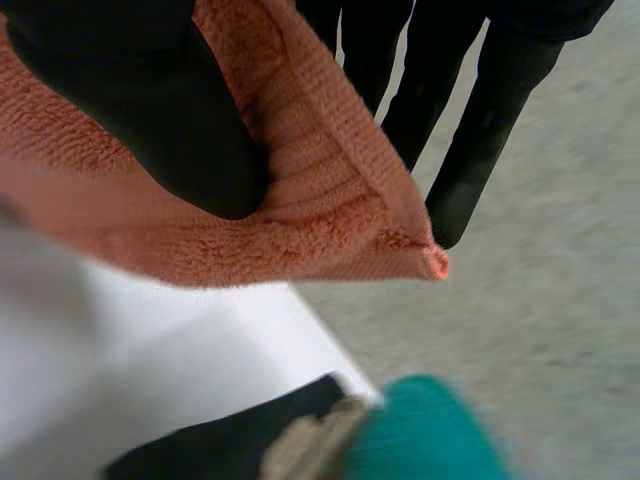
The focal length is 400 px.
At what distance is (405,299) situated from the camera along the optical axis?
54.5 centimetres

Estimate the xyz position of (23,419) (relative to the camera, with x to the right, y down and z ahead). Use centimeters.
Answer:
(-14.4, 9.0, 19.2)

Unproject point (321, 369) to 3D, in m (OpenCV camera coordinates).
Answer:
(0.006, 0.158, 0.469)

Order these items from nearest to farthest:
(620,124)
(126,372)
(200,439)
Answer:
(200,439) < (126,372) < (620,124)

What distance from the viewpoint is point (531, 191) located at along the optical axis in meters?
0.49

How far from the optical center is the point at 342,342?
22.57 inches

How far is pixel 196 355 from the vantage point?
31.6 centimetres

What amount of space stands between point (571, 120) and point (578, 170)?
6.0 centimetres

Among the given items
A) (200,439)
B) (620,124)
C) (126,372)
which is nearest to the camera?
(200,439)

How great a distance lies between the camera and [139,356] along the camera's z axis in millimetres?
271

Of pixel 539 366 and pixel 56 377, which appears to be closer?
pixel 56 377

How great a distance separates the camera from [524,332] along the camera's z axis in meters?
0.51

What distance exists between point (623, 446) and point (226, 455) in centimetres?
54.3

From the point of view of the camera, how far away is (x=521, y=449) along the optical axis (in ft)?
1.74

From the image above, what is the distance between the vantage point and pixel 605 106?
0.46m

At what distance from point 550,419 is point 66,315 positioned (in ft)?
1.88

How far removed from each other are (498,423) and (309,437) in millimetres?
422

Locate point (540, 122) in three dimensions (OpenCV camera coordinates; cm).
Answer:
(27.3, -13.9, 47.6)

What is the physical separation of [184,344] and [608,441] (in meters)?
0.54

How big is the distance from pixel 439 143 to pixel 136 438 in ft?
1.51

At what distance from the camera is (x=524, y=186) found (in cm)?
48.9

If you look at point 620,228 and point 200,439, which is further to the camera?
point 620,228

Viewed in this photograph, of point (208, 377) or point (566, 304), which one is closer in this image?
point (208, 377)
